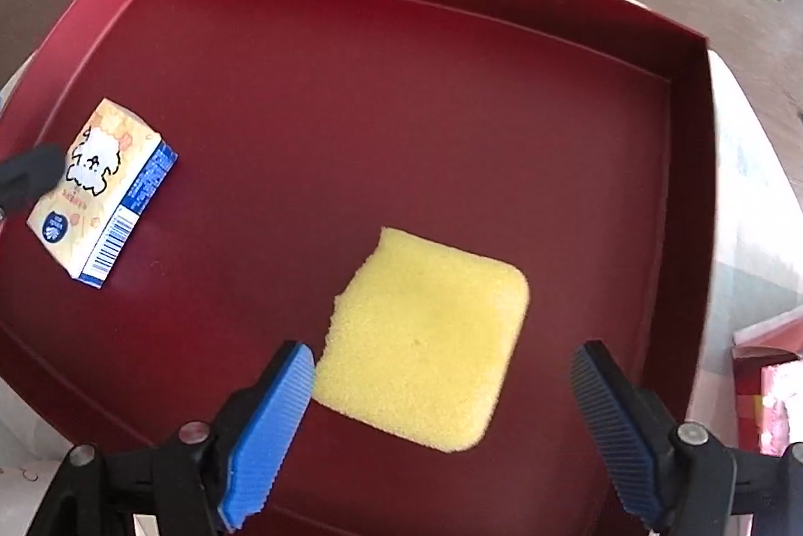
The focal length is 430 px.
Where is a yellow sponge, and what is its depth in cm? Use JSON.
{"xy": [427, 337], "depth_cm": 13.5}
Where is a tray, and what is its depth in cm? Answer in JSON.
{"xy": [427, 44], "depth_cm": 19.8}
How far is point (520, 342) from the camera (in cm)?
16.0
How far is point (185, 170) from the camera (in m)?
0.173
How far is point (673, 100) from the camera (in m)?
0.194
